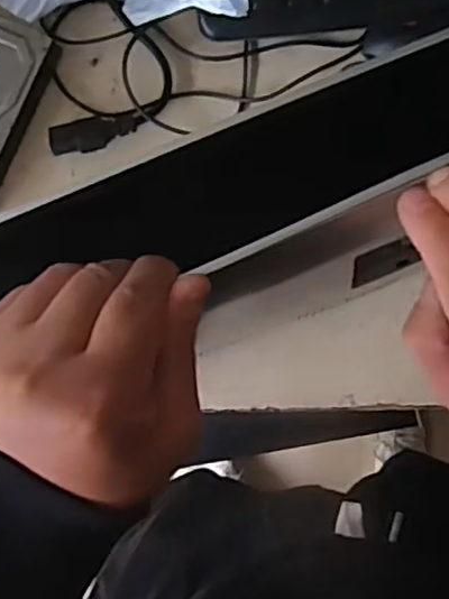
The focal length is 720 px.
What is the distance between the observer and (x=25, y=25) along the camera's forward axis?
0.489m

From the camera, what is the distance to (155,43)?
498mm

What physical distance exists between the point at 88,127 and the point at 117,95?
31 millimetres

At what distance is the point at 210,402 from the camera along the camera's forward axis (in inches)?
19.53

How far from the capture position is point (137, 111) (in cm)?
49.2

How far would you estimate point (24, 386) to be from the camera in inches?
9.18

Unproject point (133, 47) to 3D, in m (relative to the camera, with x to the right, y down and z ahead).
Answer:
(-0.063, -0.174, 0.487)

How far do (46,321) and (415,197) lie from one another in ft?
0.459

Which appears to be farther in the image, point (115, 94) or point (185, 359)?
point (115, 94)

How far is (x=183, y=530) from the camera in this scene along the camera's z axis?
0.556 meters

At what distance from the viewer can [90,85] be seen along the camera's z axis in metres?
0.506

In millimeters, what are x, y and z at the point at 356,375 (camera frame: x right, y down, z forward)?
(92, 52, 498)

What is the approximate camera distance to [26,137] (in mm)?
513

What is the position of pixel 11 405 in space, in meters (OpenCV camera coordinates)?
(-0.069, 0.034, 0.237)

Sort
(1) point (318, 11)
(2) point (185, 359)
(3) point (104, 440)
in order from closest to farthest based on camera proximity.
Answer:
(3) point (104, 440) → (2) point (185, 359) → (1) point (318, 11)

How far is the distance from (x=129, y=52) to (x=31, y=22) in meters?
0.070

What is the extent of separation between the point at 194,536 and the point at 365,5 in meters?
0.390

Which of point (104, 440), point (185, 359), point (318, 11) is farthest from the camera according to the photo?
point (318, 11)

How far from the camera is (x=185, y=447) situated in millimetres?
270

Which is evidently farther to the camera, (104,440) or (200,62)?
(200,62)

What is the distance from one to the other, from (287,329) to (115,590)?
8.77 inches

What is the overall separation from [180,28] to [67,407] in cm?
35.2

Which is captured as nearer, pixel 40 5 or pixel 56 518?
pixel 56 518
